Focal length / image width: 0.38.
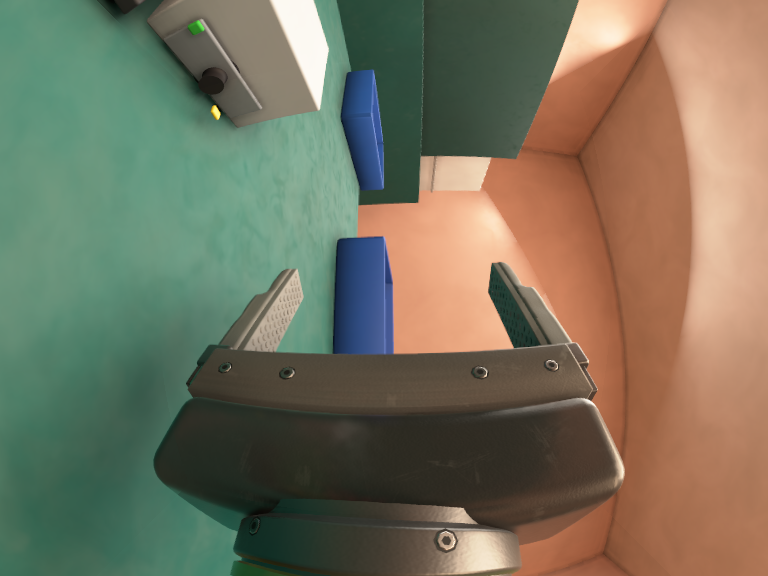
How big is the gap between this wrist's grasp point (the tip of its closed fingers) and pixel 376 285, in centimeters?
33.2

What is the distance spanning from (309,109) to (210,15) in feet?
0.33

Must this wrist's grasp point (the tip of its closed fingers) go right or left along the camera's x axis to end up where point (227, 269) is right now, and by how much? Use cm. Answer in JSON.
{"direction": "left", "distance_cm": 11.8}

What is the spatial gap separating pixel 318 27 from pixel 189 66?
4.09 inches

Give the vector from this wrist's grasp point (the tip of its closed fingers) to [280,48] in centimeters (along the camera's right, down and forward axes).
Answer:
(-6.4, -12.9, -4.8)

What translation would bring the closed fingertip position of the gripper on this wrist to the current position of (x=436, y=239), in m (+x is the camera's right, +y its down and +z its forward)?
(0.361, -0.334, 1.815)

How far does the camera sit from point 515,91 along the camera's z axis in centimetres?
77.7

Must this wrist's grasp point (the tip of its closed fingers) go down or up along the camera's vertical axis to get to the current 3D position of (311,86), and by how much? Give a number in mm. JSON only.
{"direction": "up", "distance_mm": 128}

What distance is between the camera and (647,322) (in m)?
1.39

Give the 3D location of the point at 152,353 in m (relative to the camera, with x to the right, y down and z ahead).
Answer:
(-0.117, 0.033, 0.111)

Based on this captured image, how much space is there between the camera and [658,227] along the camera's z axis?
1.24m

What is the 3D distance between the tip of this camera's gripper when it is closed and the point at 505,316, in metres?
0.07

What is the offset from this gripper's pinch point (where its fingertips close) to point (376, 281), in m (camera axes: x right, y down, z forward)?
(-0.019, -0.007, 0.333)

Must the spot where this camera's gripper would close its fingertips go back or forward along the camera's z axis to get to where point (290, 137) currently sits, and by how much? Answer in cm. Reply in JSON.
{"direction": "forward", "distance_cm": 12.9}

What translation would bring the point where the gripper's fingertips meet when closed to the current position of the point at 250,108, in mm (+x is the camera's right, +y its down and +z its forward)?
(-99, -120, -4)

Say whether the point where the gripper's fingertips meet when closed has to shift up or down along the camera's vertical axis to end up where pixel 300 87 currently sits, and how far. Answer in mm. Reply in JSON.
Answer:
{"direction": "up", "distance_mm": 125}

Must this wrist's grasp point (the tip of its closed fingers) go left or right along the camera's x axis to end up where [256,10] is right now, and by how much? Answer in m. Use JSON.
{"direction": "left", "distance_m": 0.069}

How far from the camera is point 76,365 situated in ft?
0.21

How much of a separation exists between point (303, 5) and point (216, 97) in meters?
0.09

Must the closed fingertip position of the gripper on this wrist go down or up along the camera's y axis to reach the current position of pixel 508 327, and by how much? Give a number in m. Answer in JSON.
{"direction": "down", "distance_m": 0.023}
